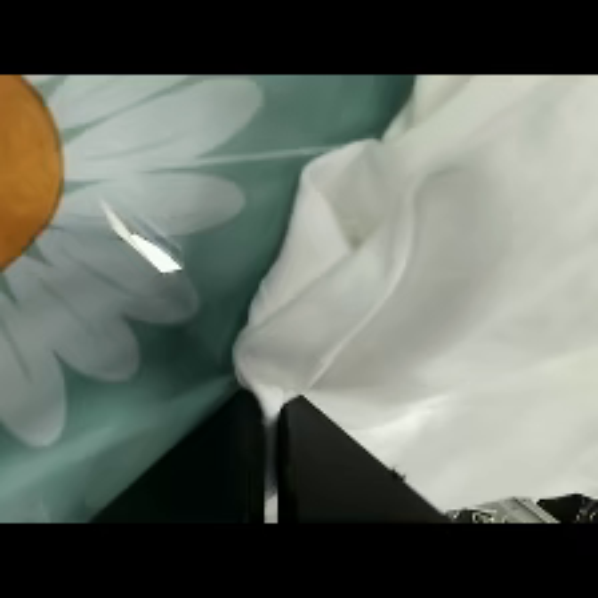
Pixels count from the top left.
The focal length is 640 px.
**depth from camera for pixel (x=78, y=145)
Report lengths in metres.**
0.12 metres

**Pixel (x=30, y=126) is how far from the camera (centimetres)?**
11 centimetres

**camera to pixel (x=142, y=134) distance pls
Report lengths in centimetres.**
13 centimetres

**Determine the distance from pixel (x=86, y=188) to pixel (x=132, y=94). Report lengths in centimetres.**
2 centimetres

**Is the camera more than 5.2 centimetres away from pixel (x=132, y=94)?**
yes

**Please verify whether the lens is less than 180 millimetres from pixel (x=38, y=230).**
yes

